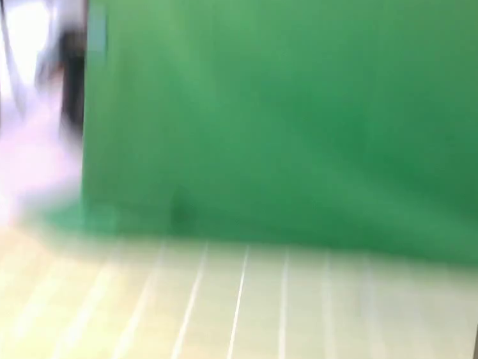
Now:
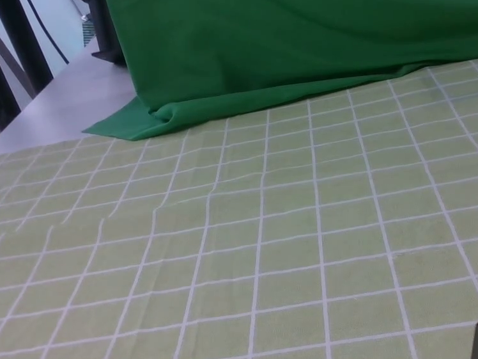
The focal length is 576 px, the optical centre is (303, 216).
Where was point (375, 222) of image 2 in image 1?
out of view
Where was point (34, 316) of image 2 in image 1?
out of view
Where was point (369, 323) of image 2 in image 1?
out of view
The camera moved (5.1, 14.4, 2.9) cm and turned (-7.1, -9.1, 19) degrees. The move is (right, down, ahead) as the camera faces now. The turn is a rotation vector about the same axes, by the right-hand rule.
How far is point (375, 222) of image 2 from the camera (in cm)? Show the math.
Match in image 1: out of view, so can't triangulate
Depth by eye: about 44.4 cm
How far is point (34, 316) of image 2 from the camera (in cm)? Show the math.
Match in image 1: out of view, so can't triangulate
Depth by eye: about 43.7 cm
